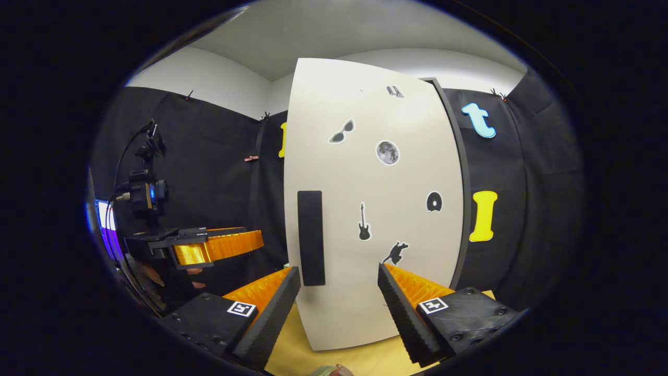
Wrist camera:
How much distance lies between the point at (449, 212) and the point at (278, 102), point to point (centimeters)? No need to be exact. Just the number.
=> 150
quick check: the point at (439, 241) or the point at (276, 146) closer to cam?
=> point at (439, 241)
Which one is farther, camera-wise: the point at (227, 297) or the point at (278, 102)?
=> point at (278, 102)
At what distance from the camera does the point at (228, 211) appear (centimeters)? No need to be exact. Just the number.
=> 87
